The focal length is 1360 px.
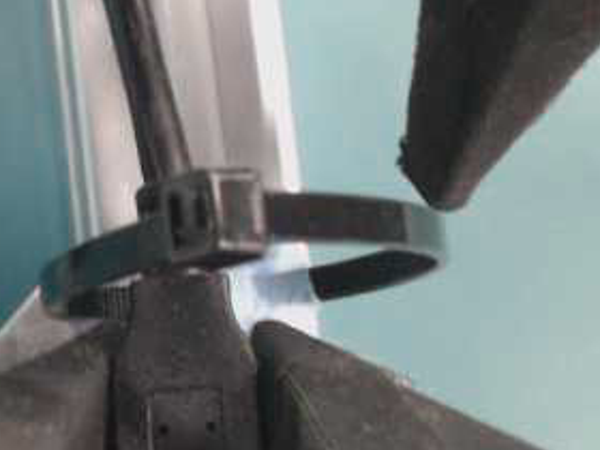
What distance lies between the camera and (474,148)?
0.401 ft

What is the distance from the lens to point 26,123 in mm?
205

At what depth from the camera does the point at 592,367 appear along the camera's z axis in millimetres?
222

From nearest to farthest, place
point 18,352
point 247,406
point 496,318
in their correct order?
point 247,406 → point 18,352 → point 496,318

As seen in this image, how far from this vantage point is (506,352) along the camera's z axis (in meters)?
0.22

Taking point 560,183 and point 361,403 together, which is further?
point 560,183

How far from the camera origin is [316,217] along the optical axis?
0.12 metres

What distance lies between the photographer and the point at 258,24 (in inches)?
7.11

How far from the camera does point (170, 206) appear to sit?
0.11 m

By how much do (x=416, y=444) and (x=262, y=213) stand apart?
2.2cm

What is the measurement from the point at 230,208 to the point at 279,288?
2.64 inches

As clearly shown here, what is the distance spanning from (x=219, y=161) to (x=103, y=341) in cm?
5.3

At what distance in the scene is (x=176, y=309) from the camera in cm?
12.8

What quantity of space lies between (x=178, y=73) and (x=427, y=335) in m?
0.06

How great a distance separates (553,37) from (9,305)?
4.39 inches

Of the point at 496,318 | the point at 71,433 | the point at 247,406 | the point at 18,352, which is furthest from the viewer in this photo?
the point at 496,318

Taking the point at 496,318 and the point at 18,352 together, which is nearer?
the point at 18,352

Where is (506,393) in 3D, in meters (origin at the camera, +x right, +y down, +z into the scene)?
(0.032, 0.026, 0.218)

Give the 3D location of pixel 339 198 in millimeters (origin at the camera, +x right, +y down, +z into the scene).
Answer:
(3, -2, 118)

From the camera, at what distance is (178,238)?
109mm

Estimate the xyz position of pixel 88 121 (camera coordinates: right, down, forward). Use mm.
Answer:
(-28, -14, 179)

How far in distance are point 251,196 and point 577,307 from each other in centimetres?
12.6

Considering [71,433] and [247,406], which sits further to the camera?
[247,406]
